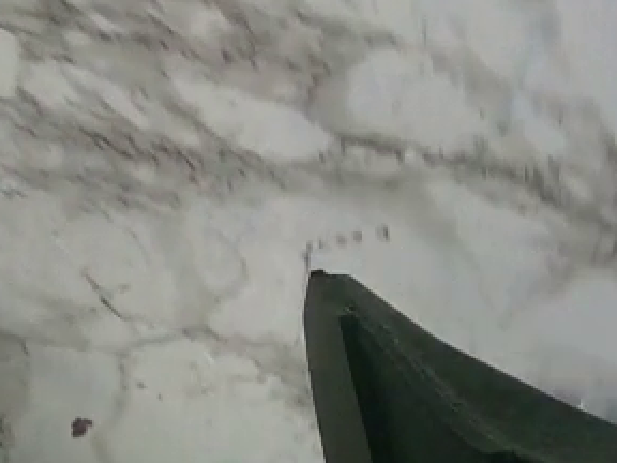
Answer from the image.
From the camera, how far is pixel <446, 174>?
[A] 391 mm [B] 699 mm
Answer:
A
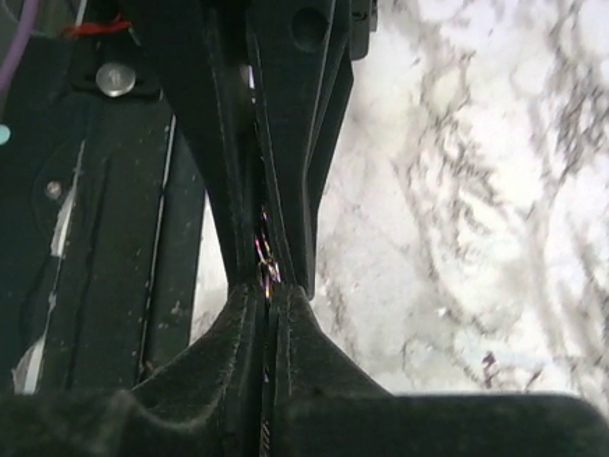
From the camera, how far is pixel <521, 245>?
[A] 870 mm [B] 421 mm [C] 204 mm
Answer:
B
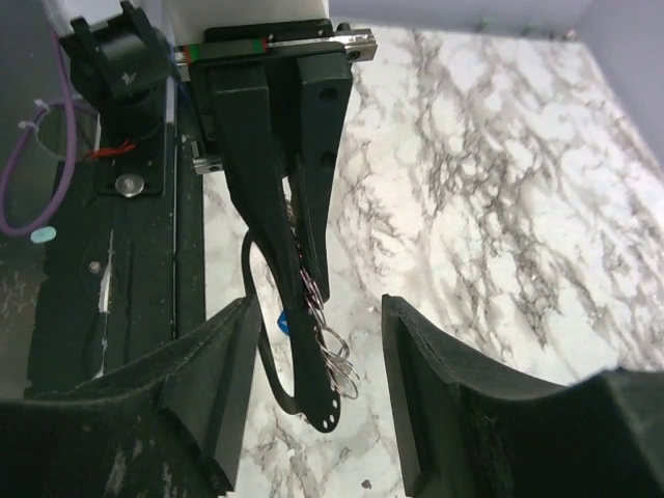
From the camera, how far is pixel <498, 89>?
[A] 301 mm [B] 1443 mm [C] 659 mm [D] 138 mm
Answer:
C
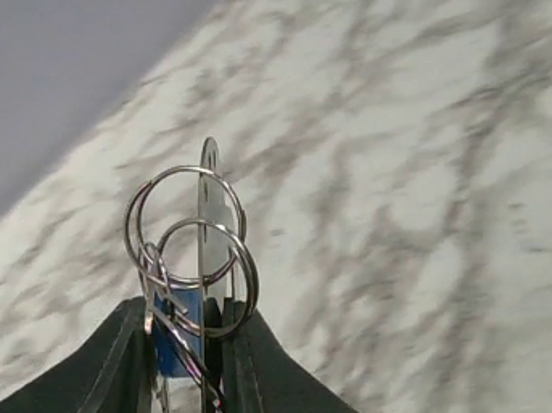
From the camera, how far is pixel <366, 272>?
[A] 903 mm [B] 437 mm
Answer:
B
